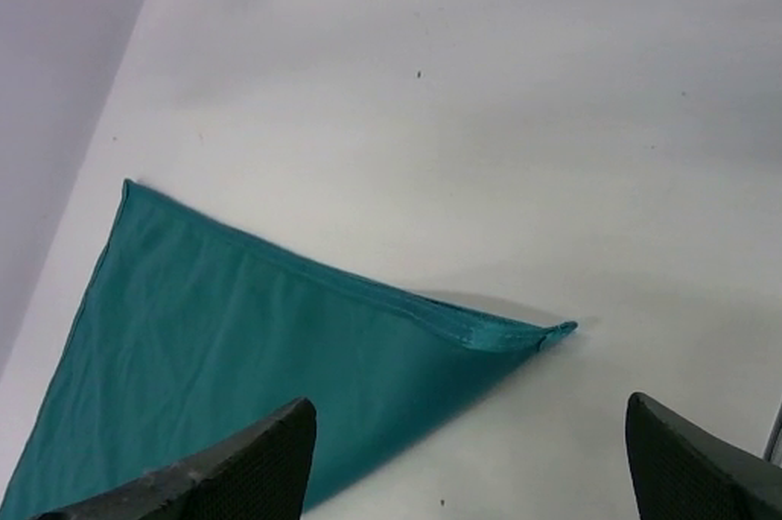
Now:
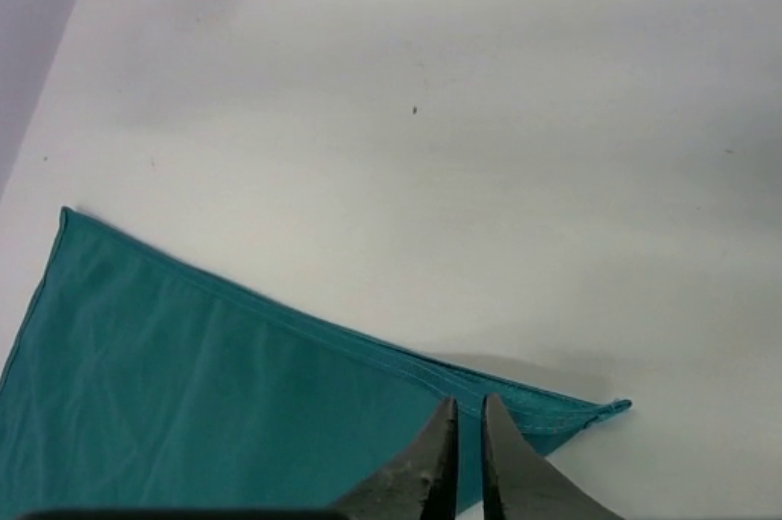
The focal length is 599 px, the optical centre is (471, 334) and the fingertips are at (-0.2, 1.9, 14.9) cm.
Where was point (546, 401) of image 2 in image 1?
[506, 327]
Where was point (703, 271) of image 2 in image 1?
[654, 204]
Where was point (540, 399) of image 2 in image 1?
[502, 324]
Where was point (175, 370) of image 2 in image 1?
[209, 317]
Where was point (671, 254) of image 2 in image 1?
[627, 190]
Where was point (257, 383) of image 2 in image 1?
[274, 325]
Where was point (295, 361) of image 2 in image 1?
[306, 303]
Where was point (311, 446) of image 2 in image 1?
[314, 376]
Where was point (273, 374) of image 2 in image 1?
[287, 316]
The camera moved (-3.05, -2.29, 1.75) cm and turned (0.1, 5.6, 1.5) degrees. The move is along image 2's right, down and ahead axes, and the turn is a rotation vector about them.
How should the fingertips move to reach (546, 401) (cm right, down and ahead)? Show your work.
Match in image 1: (506, 327)
Lens distortion: small
Without the rotation = (506, 327) rotated by (-0.1, -5.6, -1.5) degrees = (447, 328)
Disparity in x = 447 - 546 = -99 px
Pixels from centre = 447 - 471 = -24 px
Depth = (focal length * move right - pixels from centre * move ahead) / disparity = (599 * (-3.05) - (-24) * 1.75) / (-99) = (-1826.95 - (-42)) / (-99) = -1784.95 / (-99) = 18.0 cm
Right of the camera = (x - centre x) * depth / focal length = (546 - 471) * 18.0 / 599 = 2.3 cm
Down from the camera = (y - centre y) * depth / focal length = (401 - 334) * 18.0 / 599 = 2.0 cm
From the fingertips = (right, down, depth) - fingertips = (2.3, 2.0, 18.0) - (-0.2, 1.9, 14.9) = (2.5, 0.1, 3.1) cm
Would the fingertips close on that exact spot? no
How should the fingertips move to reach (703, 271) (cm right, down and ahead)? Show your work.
Match in image 1: (654, 204)
Lens distortion: small
Without the rotation = (654, 204) rotated by (-0.1, -5.6, -1.5) degrees = (588, 204)
Disparity in x = 588 - 703 = -115 px
Pixels from centre = 588 - 471 = 117 px
Depth = (focal length * move right - pixels from centre * move ahead) / disparity = (599 * (-3.05) - 117 * 1.75) / (-115) = (-1826.95 - 204.75) / (-115) = -2031.7 / (-115) = 17.7 cm
Right of the camera = (x - centre x) * depth / focal length = (703 - 471) * 17.7 / 599 = 6.9 cm
Down from the camera = (y - centre y) * depth / focal length = (271 - 334) * 17.7 / 599 = -1.9 cm
From the fingertips = (right, down, depth) - fingertips = (6.9, -1.9, 17.7) - (-0.2, 1.9, 14.9) = (7.1, -3.8, 2.8) cm
Would the fingertips close on that exact spot? no
